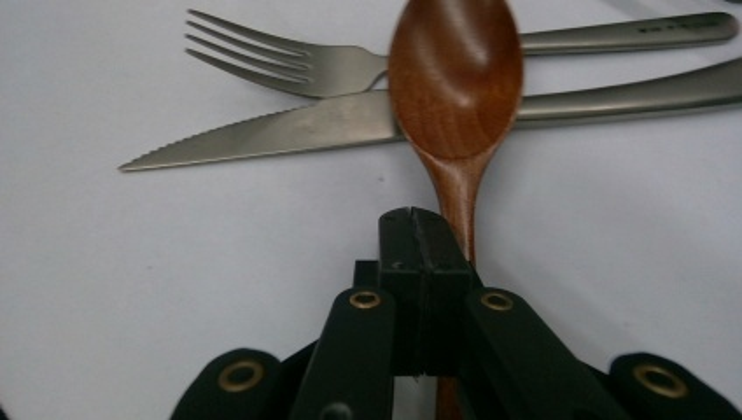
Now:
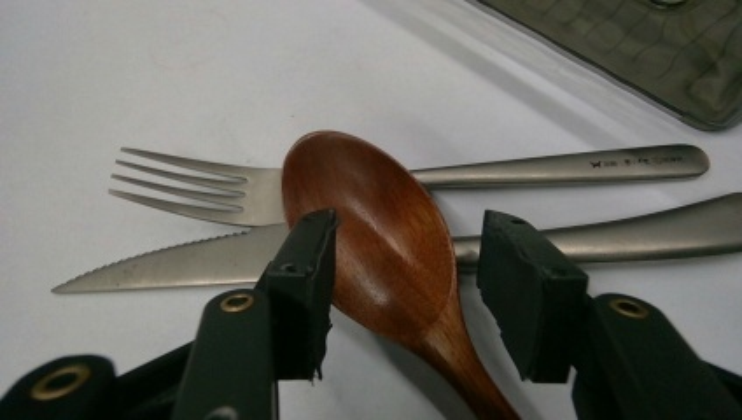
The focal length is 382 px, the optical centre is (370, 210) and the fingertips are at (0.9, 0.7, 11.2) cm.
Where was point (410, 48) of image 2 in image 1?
out of view
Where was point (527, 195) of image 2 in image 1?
[582, 60]
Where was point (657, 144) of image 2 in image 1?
[693, 13]
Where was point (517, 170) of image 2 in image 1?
[574, 38]
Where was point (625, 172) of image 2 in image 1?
[668, 37]
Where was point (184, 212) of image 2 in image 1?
[256, 79]
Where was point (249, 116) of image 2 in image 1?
out of view
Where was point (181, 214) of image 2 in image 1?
[253, 81]
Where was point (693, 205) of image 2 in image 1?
[719, 65]
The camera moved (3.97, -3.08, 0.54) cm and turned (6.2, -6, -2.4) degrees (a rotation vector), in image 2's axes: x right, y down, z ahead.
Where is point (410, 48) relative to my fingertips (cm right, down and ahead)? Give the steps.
Match in image 1: out of view, so can't triangulate
Depth ≈ 16.3 cm
Right of the camera = (x - centre x) × depth / focal length = (410 - 370) × 16.3 / 382 = 1.7 cm
Down from the camera = (y - centre y) × depth / focal length = (48 - 210) × 16.3 / 382 = -6.9 cm
Offset = (right, down, depth) - fingertips = (1.7, -6.9, 16.3) - (0.9, 0.7, 11.2) = (0.8, -7.6, 5.1) cm
Between the fingers? no
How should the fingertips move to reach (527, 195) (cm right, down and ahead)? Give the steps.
Match in image 1: (582, 60)
Lens distortion: small
With the camera's turn undone = (582, 60) rotated by (-6.2, 6, 2.4) degrees = (634, 108)
Disparity in x = 634 - 527 = 107 px
Pixels from centre = 634 - 370 = 264 px
Depth = (focal length × move right - pixels from centre × move ahead) / disparity = (382 × 3.97 - 264 × 0.54) / 107 = (1516.54 - 142.56) / 107 = 1373.98 / 107 = 12.8 cm
Right of the camera = (x - centre x) × depth / focal length = (527 - 370) × 12.8 / 382 = 5.3 cm
Down from the camera = (y - centre y) × depth / focal length = (195 - 210) × 12.8 / 382 = -0.5 cm
Offset = (right, down, depth) - fingertips = (5.3, -0.5, 12.8) - (0.9, 0.7, 11.2) = (4.4, -1.2, 1.6) cm
Between the fingers? no
